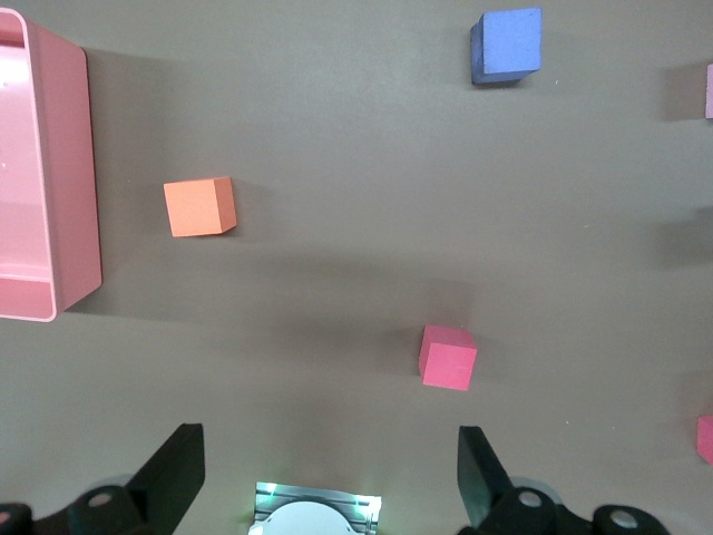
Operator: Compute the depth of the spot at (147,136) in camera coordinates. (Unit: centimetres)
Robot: 54 centimetres
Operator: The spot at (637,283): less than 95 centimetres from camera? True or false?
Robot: True
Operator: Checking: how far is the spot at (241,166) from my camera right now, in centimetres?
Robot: 54 centimetres
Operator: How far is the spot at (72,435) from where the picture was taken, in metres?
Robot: 0.65 metres
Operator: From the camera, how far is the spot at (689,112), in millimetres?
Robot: 508 millimetres
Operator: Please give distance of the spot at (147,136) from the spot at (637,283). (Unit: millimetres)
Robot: 658 millimetres
